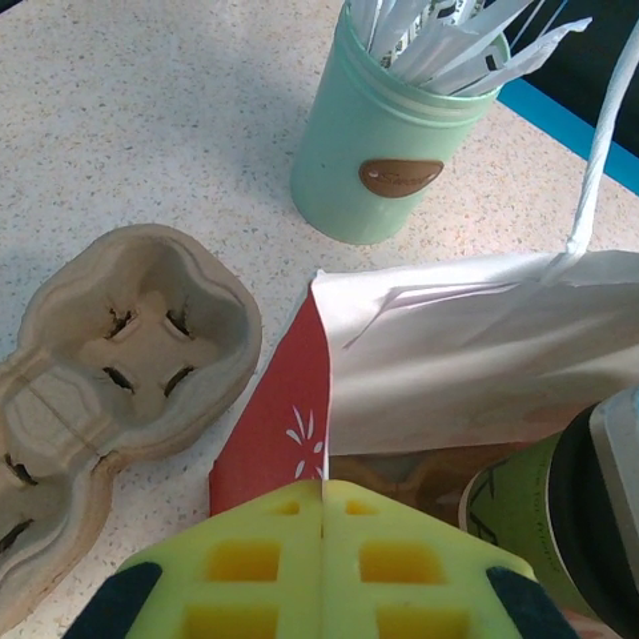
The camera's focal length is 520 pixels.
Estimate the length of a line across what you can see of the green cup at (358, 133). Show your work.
Real size ~ 9.7 cm
Edges: (311, 107), (437, 177)
Size in the image = sqrt((437 - 311)**2 + (177 - 107)**2) = 144 px
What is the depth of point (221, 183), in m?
0.412
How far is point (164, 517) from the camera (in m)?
0.311
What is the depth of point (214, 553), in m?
0.069
